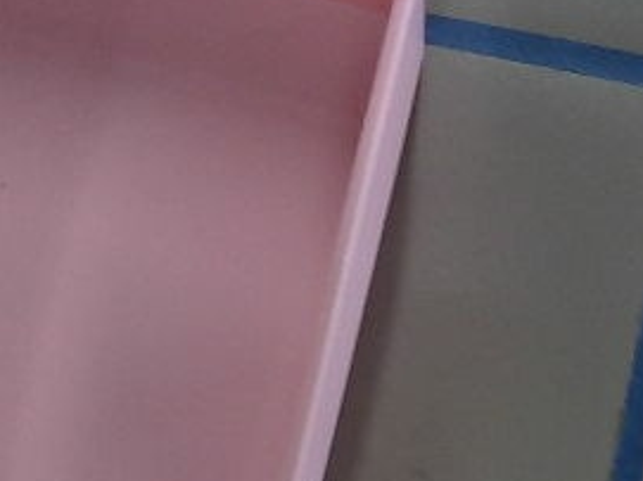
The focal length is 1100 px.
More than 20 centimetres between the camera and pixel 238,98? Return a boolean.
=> true
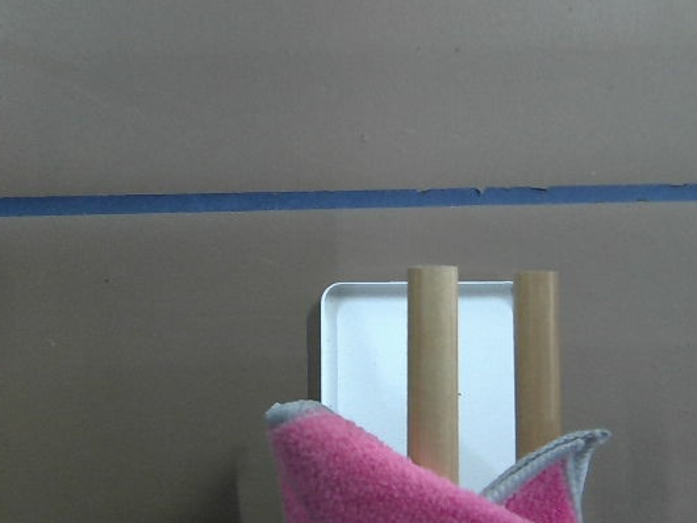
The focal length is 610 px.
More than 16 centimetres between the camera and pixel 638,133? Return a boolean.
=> true
